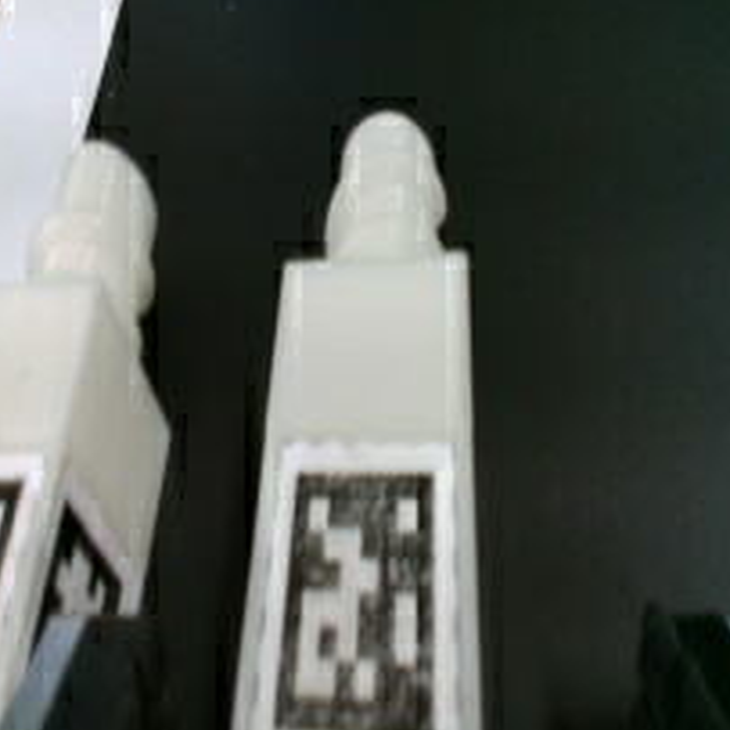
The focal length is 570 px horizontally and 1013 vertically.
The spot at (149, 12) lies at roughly 172 mm from the camera.
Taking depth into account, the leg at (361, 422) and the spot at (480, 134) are 76 mm apart.
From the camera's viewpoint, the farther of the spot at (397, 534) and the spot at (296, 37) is the spot at (296, 37).
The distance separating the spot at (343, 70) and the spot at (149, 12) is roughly 64 mm.
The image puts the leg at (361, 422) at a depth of 79 mm.
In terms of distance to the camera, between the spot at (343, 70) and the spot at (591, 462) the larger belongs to the spot at (343, 70).
